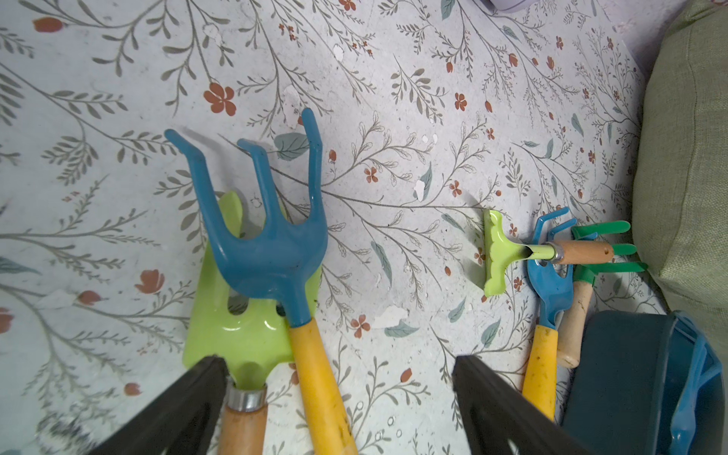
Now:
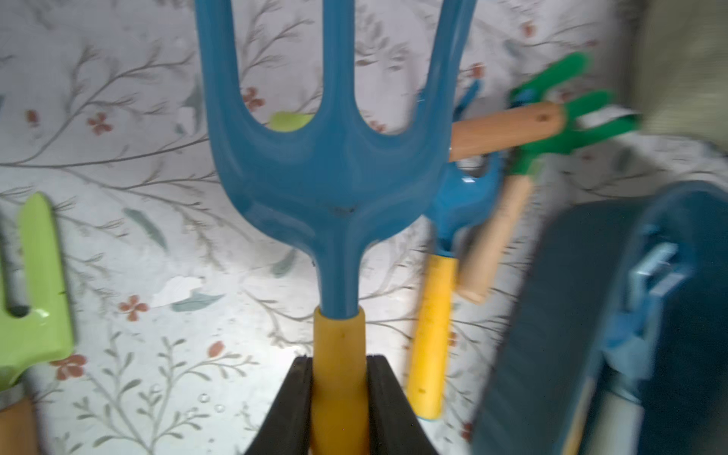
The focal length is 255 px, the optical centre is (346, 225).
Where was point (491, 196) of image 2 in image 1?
[569, 291]
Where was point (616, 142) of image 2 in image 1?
[615, 274]
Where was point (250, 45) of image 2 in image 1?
[459, 154]
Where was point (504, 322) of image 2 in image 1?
[564, 386]
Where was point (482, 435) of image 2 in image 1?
out of view
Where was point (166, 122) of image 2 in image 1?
[409, 187]
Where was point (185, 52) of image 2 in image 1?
[427, 146]
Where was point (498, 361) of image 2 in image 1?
[561, 417]
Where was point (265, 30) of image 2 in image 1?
[467, 148]
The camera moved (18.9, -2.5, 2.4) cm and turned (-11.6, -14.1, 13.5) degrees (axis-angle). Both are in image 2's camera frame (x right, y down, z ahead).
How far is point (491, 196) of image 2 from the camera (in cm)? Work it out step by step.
Same point in image 1: (569, 291)
Lens distortion: small
Without the rotation = (569, 291) rotated by (11.6, 14.1, -13.5) degrees = (716, 172)
Disparity in x = 716 - 491 = 225 px
Pixels from centre = 716 - 346 = 370 px
Depth = (focal length * move right - pixels from centre * move ahead) / disparity = (255 * 18.9 - 370 * 2.4) / 225 = (4819.5 - 888) / 225 = 3931.5 / 225 = 17.5 cm
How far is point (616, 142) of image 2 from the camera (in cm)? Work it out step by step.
Same point in image 1: (615, 274)
Lens distortion: small
Without the rotation = (615, 274) rotated by (11.6, 14.1, -13.5) degrees = (802, 131)
Disparity in x = 802 - 616 = 186 px
Pixels from centre = 802 - 346 = 456 px
Depth = (focal length * move right - pixels from centre * move ahead) / disparity = (255 * 18.9 - 456 * 2.4) / 186 = (4819.5 - 1094.4) / 186 = 3725.1 / 186 = 20.0 cm
